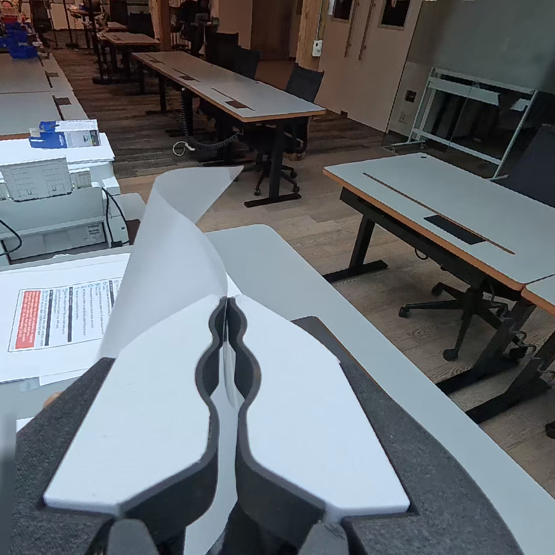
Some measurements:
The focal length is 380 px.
Operator: Can you see whether the spot at pixel x=418, y=227 or the spot at pixel x=474, y=192 is farther from the camera?
Robot: spot at pixel x=474, y=192
Operator: Note to self: check how much farther the spot at pixel x=262, y=152 is from the camera than the spot at pixel x=121, y=302. (in inches) Number only.
Robot: 136
Operator: Estimate the distance from the camera to the spot at pixel x=82, y=401. (in inches) Number only.
Robot: 3
